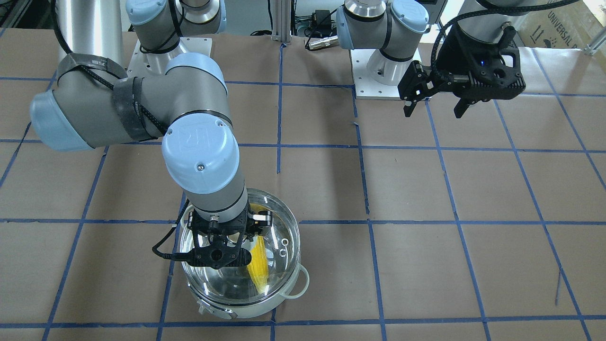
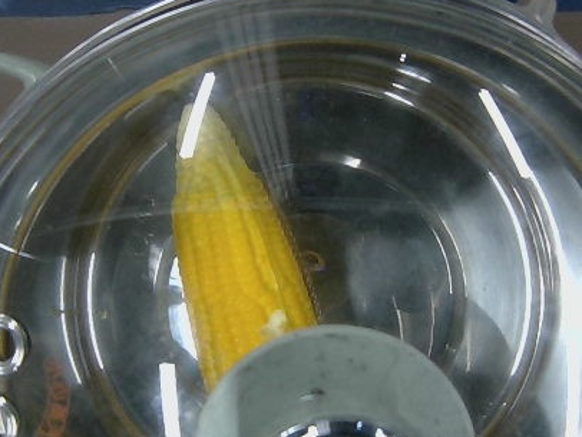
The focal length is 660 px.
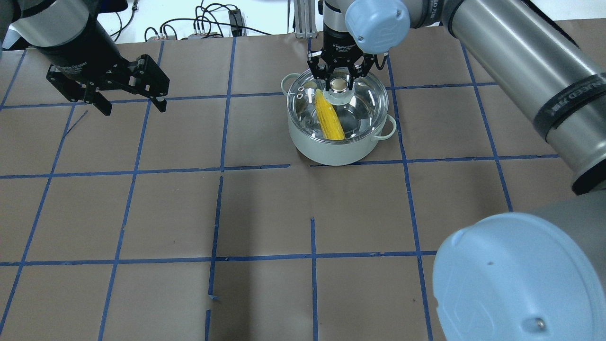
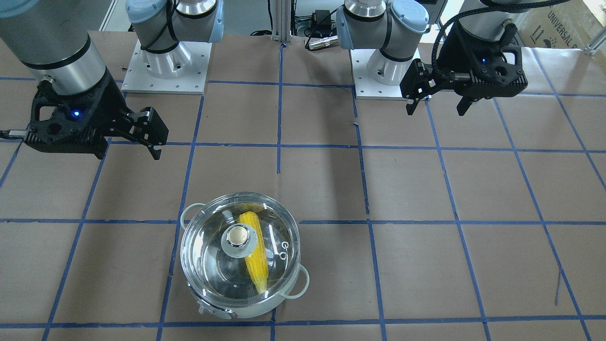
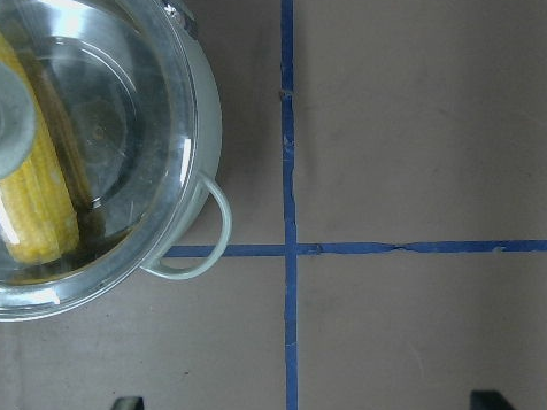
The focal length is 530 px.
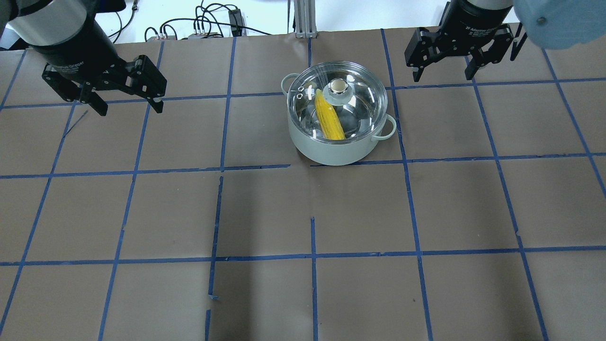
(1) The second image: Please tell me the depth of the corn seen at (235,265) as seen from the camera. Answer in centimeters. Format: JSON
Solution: {"value_cm": 23.9}
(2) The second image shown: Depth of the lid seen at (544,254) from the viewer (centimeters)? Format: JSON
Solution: {"value_cm": 24.0}
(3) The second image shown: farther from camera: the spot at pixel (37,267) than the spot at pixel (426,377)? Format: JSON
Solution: {"value": true}
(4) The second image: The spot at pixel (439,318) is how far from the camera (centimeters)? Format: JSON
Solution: {"value_cm": 28.6}
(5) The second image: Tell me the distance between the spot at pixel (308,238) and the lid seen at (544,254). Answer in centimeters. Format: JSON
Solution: {"value_cm": 9.7}
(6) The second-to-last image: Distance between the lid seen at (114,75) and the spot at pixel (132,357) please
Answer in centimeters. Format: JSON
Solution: {"value_cm": 24.3}
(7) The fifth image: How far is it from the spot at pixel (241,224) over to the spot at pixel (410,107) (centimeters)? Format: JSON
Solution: {"value_cm": 17.3}
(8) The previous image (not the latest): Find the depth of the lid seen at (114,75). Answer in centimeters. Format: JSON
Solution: {"value_cm": 40.3}
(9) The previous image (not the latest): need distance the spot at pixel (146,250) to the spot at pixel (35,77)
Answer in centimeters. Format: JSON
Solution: {"value_cm": 17.7}
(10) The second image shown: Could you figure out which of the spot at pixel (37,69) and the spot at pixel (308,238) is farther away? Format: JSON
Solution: {"value": "spot at pixel (308,238)"}
